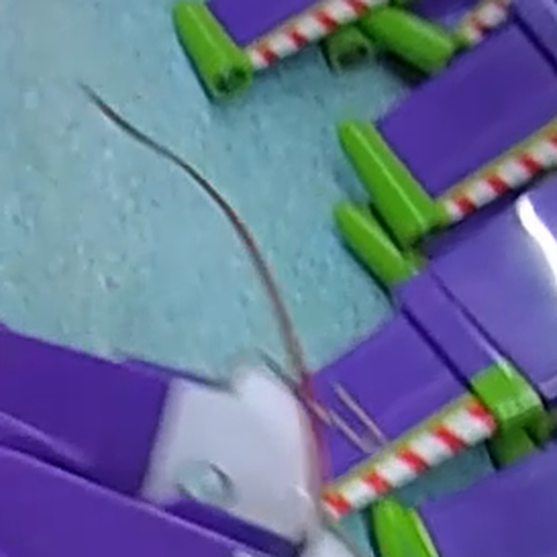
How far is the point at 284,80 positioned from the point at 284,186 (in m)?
0.039

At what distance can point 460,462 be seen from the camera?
26.2 cm

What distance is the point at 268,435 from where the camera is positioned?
0.435 feet

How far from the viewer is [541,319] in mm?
268

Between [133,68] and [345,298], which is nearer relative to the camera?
[345,298]

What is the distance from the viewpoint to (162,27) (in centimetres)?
35.5

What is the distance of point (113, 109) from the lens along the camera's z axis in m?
0.341

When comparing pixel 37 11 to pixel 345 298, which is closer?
pixel 345 298

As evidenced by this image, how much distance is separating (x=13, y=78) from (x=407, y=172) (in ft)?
0.401

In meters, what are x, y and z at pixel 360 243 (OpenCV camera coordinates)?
(0.021, -0.009, 0.309)

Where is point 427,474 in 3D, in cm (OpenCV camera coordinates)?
(3.2, 4.3, 26.2)

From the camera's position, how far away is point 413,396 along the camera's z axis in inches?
10.66

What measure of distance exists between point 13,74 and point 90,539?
0.840ft

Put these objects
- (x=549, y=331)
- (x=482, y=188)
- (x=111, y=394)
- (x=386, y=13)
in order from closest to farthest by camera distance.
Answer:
(x=111, y=394), (x=549, y=331), (x=482, y=188), (x=386, y=13)

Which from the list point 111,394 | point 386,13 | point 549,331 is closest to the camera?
point 111,394

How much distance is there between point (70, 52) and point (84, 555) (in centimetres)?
25.9

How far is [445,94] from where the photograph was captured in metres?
0.309

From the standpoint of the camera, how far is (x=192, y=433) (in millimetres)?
132

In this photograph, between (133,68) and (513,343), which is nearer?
(513,343)

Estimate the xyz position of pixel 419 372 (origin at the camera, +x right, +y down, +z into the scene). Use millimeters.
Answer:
(32, 21, 274)

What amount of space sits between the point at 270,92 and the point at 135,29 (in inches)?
1.73

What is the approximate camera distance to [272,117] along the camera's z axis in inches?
13.51
